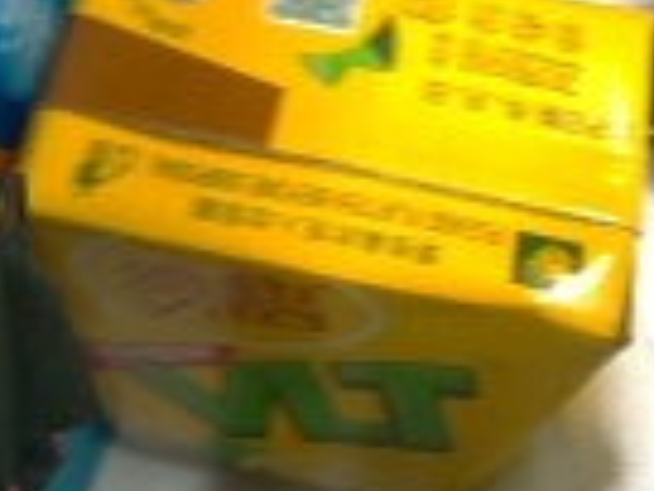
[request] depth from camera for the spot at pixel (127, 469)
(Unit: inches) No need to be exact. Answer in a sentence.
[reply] The spot at pixel (127, 469) lies at roughly 8 inches from the camera.
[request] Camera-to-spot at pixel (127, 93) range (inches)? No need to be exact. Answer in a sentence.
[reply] From where the picture was taken, the spot at pixel (127, 93) is about 4 inches away.
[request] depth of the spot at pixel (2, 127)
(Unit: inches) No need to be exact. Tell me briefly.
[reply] The spot at pixel (2, 127) sits 5 inches from the camera.
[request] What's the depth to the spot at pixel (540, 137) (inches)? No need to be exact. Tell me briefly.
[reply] The depth of the spot at pixel (540, 137) is 4 inches.
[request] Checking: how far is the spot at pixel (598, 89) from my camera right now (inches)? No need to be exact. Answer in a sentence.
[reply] Seen from the camera, the spot at pixel (598, 89) lies at a depth of 4 inches.
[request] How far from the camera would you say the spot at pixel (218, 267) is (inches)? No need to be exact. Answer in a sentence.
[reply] The spot at pixel (218, 267) is at a depth of 4 inches.
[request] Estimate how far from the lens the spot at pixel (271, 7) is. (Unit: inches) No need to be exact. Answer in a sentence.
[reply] The estimated depth of the spot at pixel (271, 7) from the camera is 4 inches.
